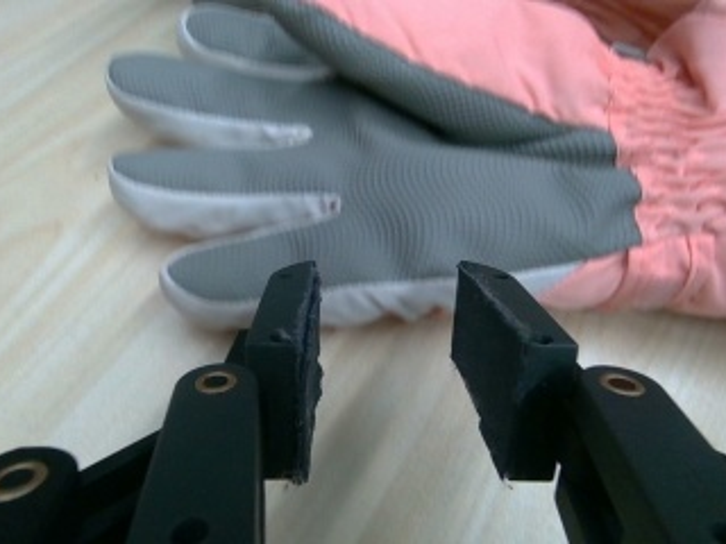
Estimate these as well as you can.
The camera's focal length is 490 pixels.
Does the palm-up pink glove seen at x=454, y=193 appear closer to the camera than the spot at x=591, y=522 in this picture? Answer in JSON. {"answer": false}
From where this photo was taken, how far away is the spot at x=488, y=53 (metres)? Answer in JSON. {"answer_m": 0.148}
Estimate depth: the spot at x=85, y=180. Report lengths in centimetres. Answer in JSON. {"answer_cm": 16.9}
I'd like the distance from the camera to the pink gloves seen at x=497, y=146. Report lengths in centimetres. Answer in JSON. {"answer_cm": 15.0}
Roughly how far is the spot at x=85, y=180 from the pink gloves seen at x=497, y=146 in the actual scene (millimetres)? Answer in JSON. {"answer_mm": 140}
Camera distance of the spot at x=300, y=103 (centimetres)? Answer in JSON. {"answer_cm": 16.3}
